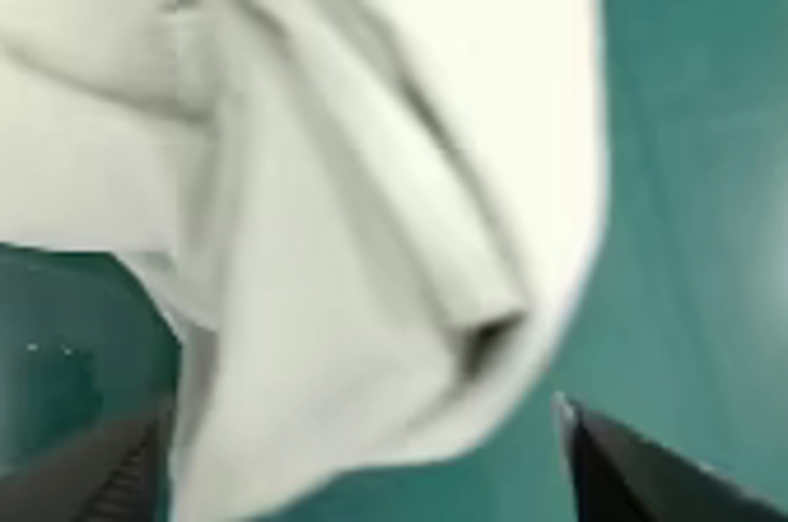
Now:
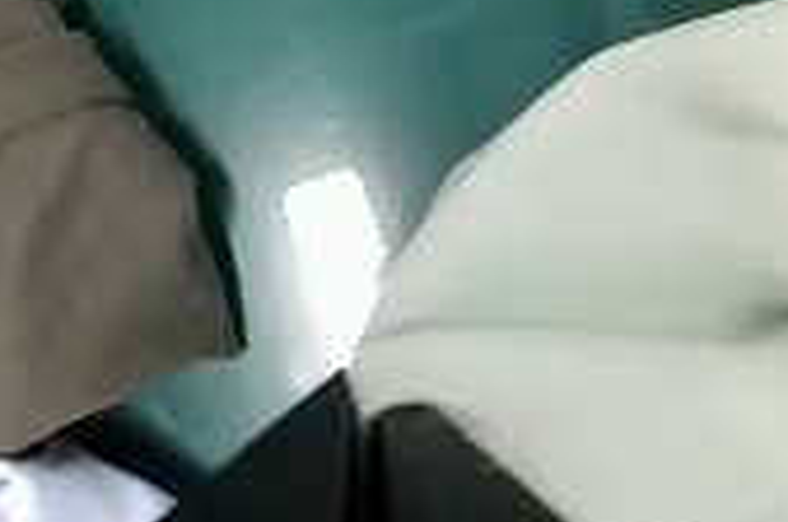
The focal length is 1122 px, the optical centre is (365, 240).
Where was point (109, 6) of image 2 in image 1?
out of view
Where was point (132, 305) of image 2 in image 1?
out of view
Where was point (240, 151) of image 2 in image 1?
out of view
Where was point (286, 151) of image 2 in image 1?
out of view
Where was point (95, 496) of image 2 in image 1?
out of view
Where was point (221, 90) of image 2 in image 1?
out of view
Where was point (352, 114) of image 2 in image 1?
out of view
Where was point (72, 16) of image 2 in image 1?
out of view
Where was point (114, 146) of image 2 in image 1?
out of view
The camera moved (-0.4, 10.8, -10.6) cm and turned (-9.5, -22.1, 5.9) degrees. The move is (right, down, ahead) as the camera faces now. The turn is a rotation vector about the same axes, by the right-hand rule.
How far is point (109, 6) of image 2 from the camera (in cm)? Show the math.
Same point in image 1: out of view, so can't triangulate
Depth ~ 46.2 cm
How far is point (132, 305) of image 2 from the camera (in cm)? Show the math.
Same point in image 1: out of view, so can't triangulate
Depth ~ 40.7 cm
